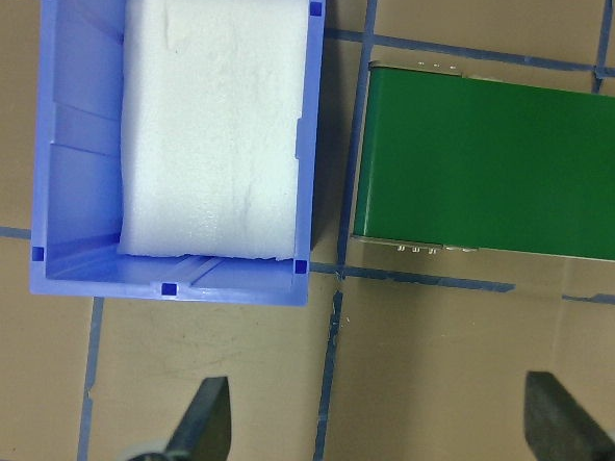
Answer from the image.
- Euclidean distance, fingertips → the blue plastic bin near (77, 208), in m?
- Approx. 0.324 m
